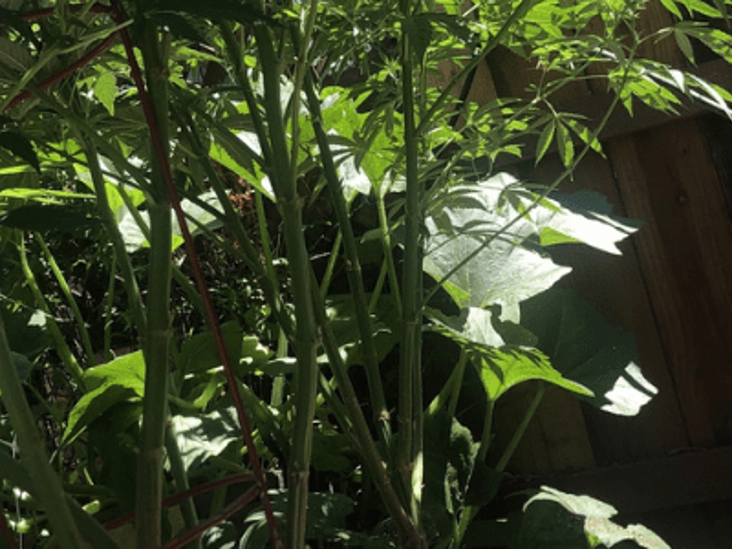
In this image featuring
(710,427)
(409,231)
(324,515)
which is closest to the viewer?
(409,231)

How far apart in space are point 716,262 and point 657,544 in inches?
23.1

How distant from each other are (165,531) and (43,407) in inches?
20.0

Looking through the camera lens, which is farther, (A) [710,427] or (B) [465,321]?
(A) [710,427]

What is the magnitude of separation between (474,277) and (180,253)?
27.4 inches

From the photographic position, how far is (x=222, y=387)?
1690 millimetres

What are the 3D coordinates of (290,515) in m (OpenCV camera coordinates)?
(-0.06, 0.20, 0.91)

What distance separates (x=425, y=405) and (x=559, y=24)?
1.08 metres

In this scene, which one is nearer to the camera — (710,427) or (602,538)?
(602,538)

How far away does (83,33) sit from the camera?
778 millimetres

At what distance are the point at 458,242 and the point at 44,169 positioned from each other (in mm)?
740

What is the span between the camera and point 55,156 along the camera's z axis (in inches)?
45.0

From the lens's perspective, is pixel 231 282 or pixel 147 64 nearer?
pixel 147 64

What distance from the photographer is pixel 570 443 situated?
2.12 m

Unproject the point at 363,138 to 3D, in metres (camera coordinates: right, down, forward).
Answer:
(0.00, -0.15, 1.21)

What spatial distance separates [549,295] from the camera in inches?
77.0

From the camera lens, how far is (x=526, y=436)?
7.03 feet

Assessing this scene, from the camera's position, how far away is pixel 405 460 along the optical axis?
1.19m

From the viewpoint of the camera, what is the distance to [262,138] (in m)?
0.99

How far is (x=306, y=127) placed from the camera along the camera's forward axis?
1388mm

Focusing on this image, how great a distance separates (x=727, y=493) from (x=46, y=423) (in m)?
1.25

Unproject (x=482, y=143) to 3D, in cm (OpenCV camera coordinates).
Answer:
(13, -14, 121)

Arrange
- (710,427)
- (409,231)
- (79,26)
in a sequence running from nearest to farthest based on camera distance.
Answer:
(79,26) → (409,231) → (710,427)
